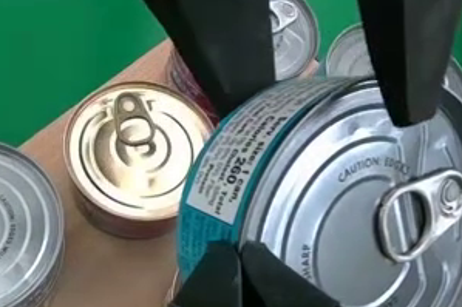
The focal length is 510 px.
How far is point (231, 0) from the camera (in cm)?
15.5
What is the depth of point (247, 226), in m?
0.11
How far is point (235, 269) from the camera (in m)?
0.09
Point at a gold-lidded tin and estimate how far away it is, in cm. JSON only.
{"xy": [139, 128], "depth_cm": 27.9}
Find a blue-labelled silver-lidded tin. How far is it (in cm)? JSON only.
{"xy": [359, 193], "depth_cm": 12.6}
